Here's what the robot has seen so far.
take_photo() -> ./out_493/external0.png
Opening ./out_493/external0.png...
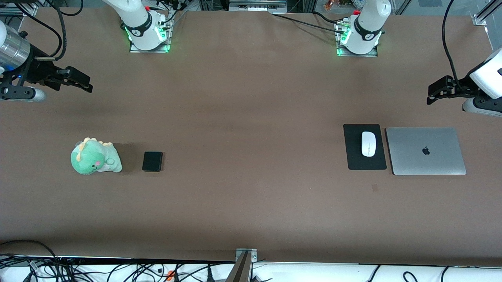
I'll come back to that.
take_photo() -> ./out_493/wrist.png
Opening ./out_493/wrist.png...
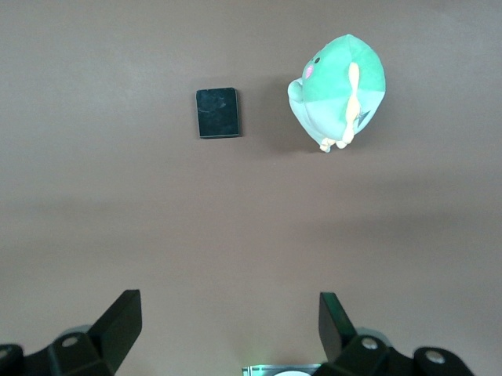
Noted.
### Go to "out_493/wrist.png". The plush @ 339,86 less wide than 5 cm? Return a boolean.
false

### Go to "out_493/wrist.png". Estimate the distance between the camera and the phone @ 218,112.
about 53.6 cm

